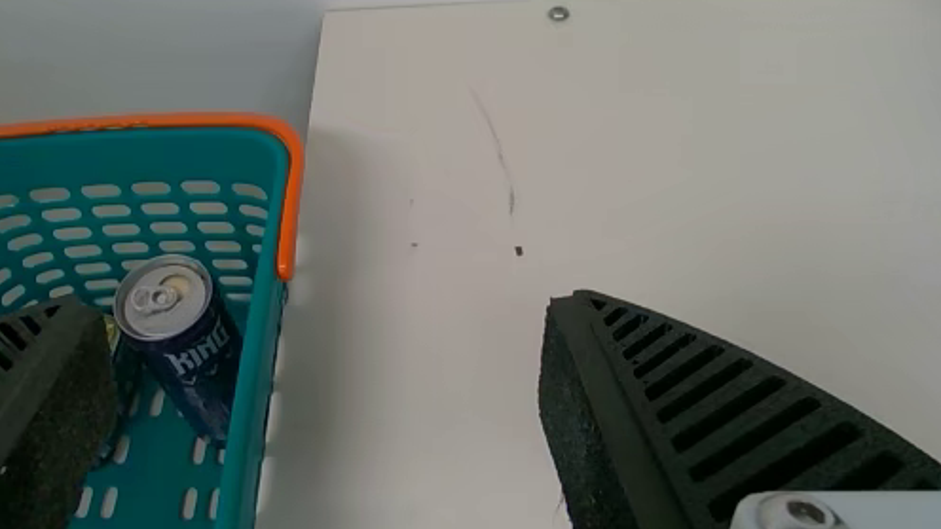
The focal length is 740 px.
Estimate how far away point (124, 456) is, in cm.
51.6
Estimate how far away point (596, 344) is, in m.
0.10
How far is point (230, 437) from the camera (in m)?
0.29
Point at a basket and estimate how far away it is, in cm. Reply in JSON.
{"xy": [55, 133], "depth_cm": 45.4}
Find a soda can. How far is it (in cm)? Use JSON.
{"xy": [196, 359], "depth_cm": 40.3}
